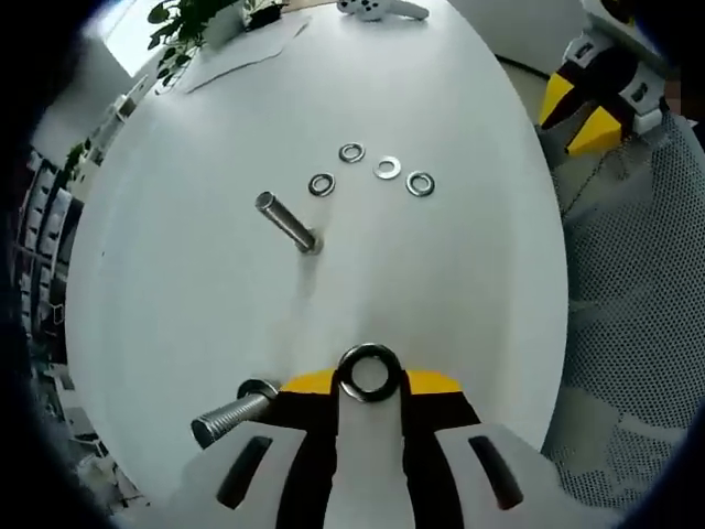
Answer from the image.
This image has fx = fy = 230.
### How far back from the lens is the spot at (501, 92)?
Approximately 166mm.

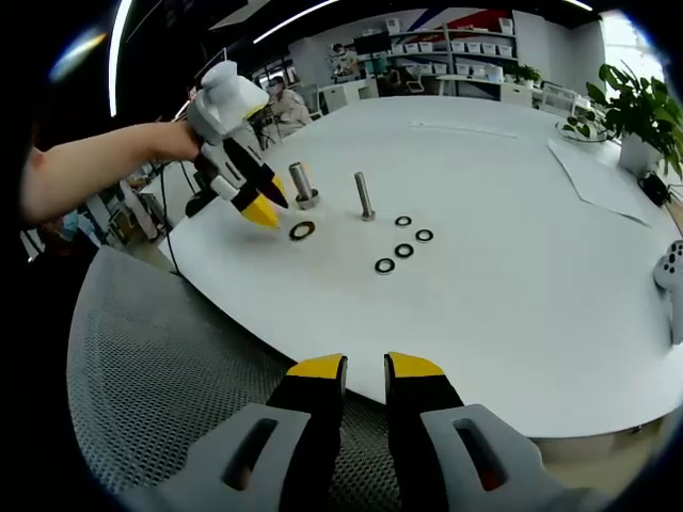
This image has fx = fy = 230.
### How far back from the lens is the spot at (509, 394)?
Approximately 109mm.

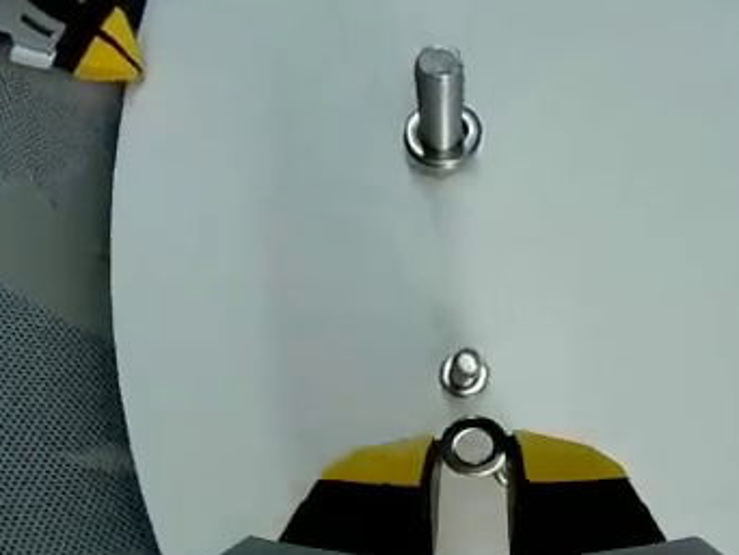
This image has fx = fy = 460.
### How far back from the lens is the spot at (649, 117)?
Approximately 211mm.

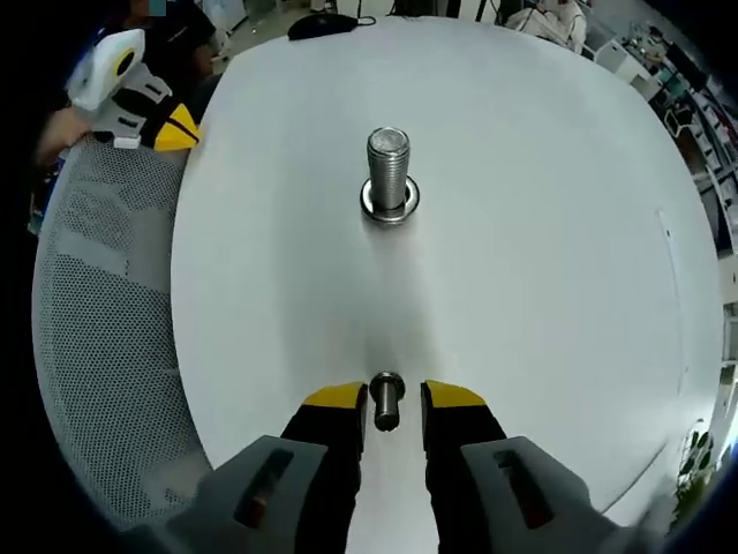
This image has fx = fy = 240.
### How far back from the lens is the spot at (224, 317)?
Approximately 147mm.

